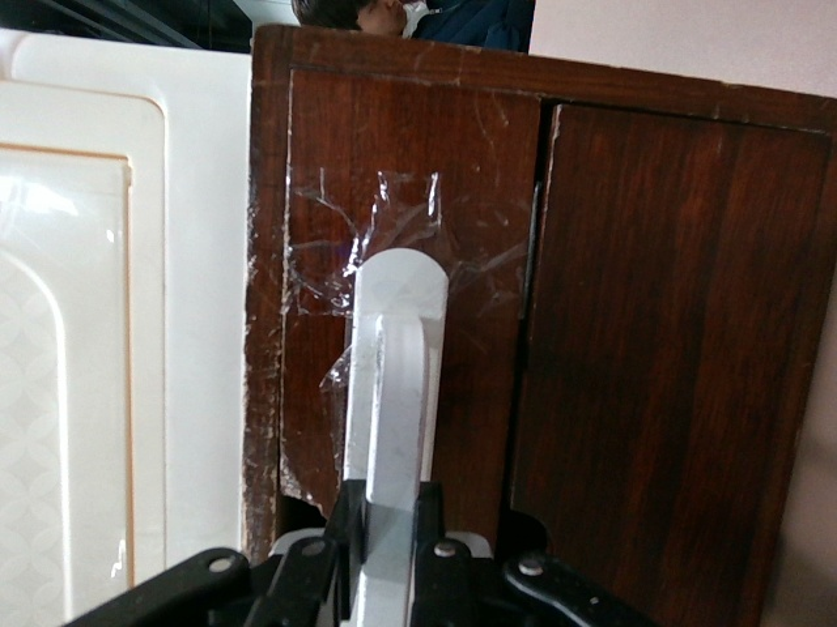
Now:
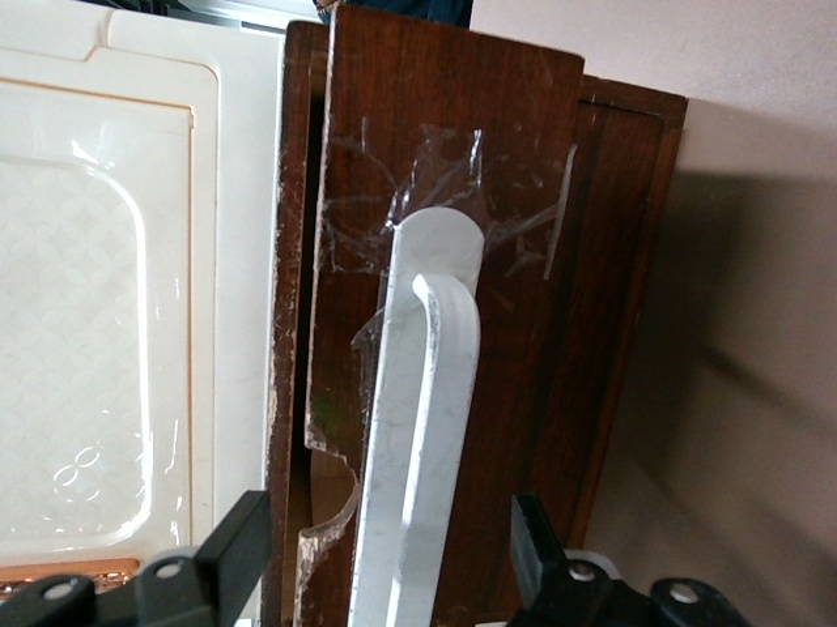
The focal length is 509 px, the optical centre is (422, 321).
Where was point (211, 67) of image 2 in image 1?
[155, 100]
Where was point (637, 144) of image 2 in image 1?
[790, 176]
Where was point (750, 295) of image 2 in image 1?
out of view
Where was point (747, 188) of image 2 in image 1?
out of view
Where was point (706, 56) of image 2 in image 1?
out of view
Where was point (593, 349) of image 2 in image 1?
[728, 485]
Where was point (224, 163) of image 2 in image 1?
[174, 233]
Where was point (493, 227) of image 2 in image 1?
moved
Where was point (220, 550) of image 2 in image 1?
on the gripper
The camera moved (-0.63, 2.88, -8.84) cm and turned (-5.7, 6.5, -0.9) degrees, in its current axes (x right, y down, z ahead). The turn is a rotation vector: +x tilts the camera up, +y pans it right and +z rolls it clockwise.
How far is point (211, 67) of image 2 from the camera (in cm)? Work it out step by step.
Match in image 1: (155, 100)
Lens distortion: small
Corrected for the turn = (155, 100) rotated by (5.7, -6.5, 0.9) degrees = (64, 12)
Parallax in x = 64 − 211 = -147 px
Pixels from centre = 64 − 422 = -358 px
Depth = (focal length × move right − pixels from centre × move ahead) ÷ parallax = (509 × (-0.63) − (-358) × (-8.84)) ÷ (-147) = (-320.67 − 3164.72) ÷ (-147) = -3485.39 ÷ (-147) = 23.7 cm
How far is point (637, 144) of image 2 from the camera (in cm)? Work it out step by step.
Match in image 1: (790, 176)
Lens distortion: small
Corrected for the turn = (790, 176) rotated by (5.7, -6.5, 0.9) degrees = (721, 137)
Parallax in x = 721 − 637 = 84 px
Pixels from centre = 721 − 422 = 299 px
Depth = (focal length × move right − pixels from centre × move ahead) ÷ parallax = (509 × (-0.63) − 299 × (-8.84)) ÷ 84 = (-320.67 − (-2643.16)) ÷ 84 = 2322.49 ÷ 84 = 27.6 cm
